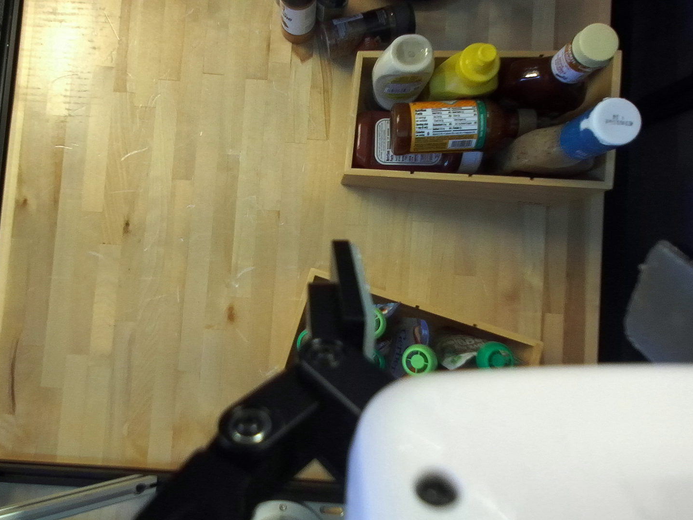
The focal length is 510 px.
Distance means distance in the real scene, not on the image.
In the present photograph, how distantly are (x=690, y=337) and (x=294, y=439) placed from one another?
0.356ft

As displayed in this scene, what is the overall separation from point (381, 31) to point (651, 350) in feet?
1.83

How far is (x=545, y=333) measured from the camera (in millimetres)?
661

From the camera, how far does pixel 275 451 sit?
10.3cm

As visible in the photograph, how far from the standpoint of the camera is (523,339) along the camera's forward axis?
0.55 m

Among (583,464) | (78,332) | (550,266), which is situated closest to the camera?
(583,464)

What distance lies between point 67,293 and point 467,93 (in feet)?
1.73

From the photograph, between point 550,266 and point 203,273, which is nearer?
point 203,273

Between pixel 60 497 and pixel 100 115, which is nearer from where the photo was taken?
pixel 60 497

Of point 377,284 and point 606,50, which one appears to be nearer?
point 606,50

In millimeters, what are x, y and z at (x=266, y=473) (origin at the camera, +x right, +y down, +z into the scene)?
(-16, 43, 101)

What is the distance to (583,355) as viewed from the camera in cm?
66.4

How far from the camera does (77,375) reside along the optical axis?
603 mm

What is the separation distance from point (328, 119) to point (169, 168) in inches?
8.42

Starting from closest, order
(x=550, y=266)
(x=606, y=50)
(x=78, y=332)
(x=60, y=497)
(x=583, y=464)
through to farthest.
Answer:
1. (x=583, y=464)
2. (x=606, y=50)
3. (x=60, y=497)
4. (x=78, y=332)
5. (x=550, y=266)

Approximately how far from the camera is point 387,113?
0.59m

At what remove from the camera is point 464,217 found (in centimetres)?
65.8

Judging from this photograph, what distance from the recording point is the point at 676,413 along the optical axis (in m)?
0.09

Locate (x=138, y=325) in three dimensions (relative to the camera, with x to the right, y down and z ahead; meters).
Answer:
(-0.261, 0.082, 0.613)

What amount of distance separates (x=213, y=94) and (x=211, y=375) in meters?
0.36

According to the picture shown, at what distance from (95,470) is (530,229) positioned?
61.6 cm

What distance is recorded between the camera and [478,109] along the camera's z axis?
0.54 meters

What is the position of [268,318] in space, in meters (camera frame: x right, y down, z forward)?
(-0.099, 0.074, 0.630)
